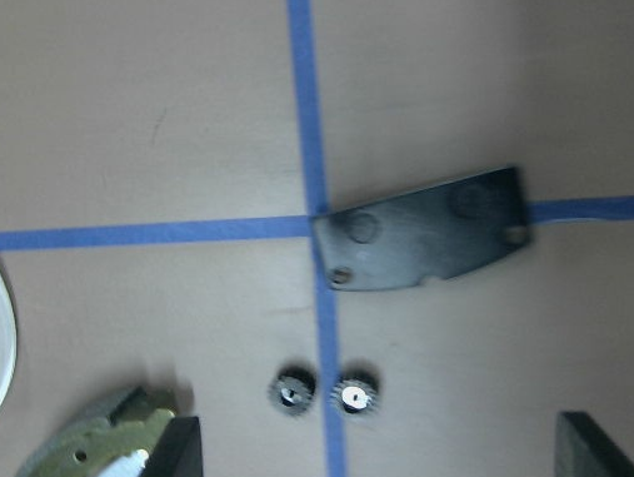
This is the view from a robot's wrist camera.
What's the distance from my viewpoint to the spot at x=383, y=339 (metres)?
0.288
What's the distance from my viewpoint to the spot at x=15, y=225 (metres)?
0.305
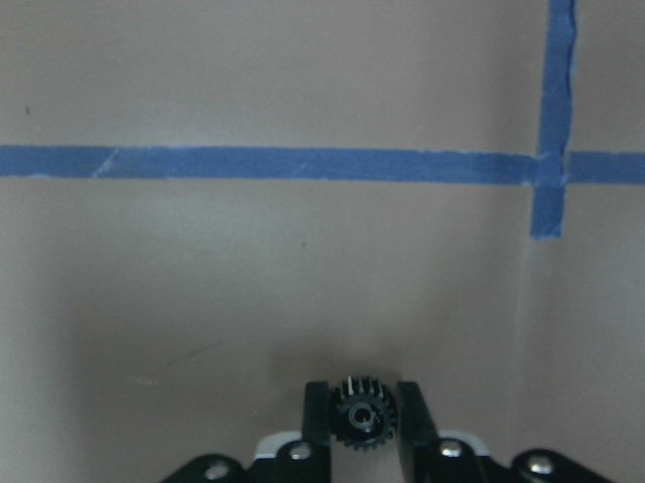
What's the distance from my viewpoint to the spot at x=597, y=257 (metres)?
0.149
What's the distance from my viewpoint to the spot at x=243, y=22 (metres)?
0.139
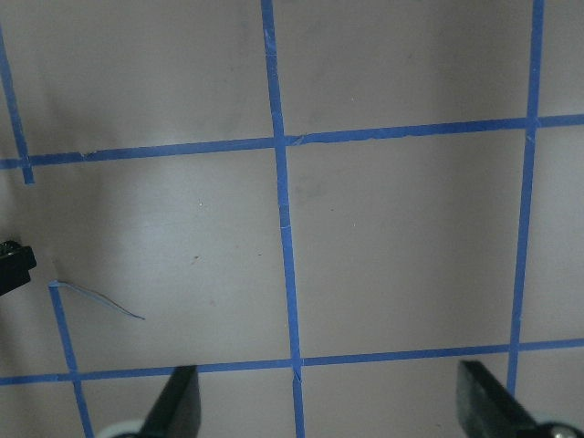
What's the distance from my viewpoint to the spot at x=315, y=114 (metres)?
0.396
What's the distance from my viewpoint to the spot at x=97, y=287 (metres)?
0.440
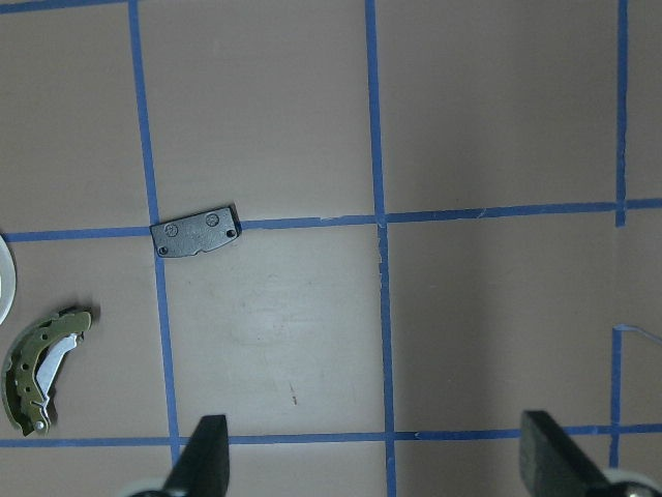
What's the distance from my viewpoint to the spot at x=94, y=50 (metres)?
0.488
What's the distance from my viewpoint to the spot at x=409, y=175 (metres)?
0.491
